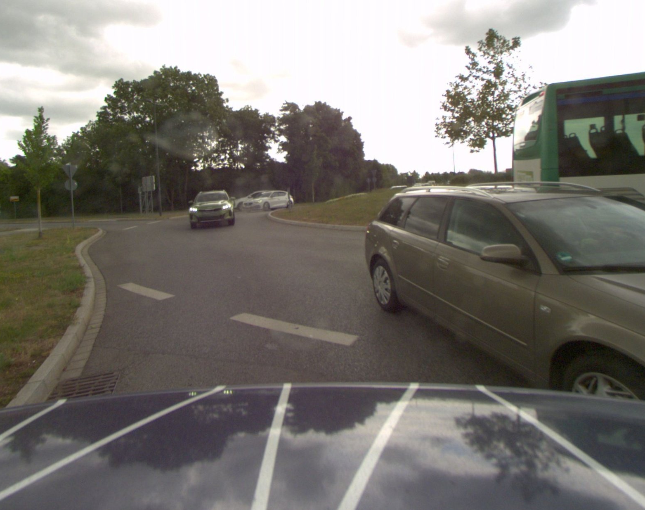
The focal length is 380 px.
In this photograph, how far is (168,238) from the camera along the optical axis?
44.1 feet

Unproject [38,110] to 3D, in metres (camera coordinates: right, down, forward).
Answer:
(-11.45, -5.70, 13.42)

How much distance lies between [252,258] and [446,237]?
607cm

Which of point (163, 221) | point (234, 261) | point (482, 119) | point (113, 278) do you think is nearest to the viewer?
point (113, 278)

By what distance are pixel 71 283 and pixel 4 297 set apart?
99 centimetres

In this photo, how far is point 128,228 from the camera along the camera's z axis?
18459mm

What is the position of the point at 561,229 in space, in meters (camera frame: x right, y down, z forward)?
(1.77, -0.21, 3.01)

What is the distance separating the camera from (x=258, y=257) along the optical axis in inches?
353

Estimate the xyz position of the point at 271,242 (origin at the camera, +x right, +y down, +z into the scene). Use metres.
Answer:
(-1.55, -0.39, 11.05)

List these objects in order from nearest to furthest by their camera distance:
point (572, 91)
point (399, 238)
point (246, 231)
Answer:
point (399, 238), point (572, 91), point (246, 231)

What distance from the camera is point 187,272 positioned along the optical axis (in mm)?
7766

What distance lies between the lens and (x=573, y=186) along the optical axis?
614 centimetres

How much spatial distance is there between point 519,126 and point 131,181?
46.3 m

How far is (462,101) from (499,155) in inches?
538

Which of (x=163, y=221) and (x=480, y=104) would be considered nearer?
(x=480, y=104)

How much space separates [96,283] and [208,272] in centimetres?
218

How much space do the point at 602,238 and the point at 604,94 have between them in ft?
13.7

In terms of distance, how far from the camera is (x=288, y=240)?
37.0 feet

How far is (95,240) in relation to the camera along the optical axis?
13.6m

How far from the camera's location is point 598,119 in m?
7.70

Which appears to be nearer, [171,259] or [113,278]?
[113,278]

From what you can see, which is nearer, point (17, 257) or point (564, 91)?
point (564, 91)

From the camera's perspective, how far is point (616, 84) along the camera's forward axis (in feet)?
18.8
